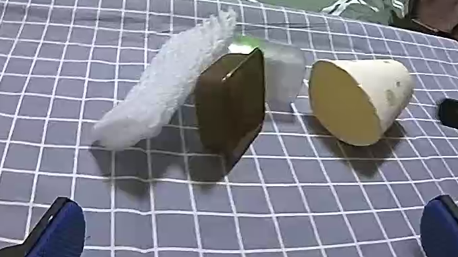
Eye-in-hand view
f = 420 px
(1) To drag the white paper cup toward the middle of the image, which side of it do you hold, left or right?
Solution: left
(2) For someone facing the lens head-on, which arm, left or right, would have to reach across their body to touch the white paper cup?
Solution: right
